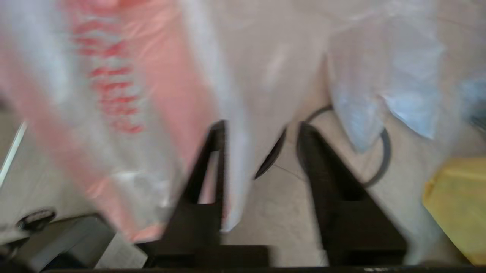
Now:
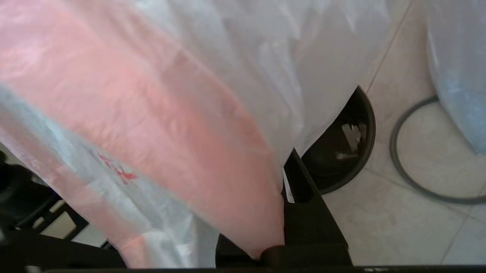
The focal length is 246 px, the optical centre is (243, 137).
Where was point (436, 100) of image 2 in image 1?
[331, 109]
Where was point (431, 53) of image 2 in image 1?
[329, 68]
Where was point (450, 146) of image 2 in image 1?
[339, 147]
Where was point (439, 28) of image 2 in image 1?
[335, 49]
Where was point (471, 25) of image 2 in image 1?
[355, 50]
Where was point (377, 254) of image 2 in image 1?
[284, 242]
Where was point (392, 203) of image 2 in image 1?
[297, 195]
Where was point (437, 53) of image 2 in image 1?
[333, 69]
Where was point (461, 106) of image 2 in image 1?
[348, 114]
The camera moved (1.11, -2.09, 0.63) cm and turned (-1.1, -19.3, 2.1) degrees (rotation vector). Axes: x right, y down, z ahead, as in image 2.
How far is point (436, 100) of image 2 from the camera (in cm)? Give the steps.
Same point in image 1: (331, 109)
Lens distortion: small
Corrected for the turn = (331, 109) rotated by (1.1, 19.3, -2.1) degrees = (441, 92)
Disparity in y = 92 - 100 = -8 px, too small to triangulate
Depth ~ 58.3 cm
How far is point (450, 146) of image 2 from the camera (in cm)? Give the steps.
Same point in image 1: (339, 147)
Lens distortion: small
Corrected for the turn = (339, 147) rotated by (1.1, 19.3, -2.1) degrees = (454, 138)
Disparity in y = 138 - 146 = -8 px, too small to triangulate
Depth ~ 56.5 cm
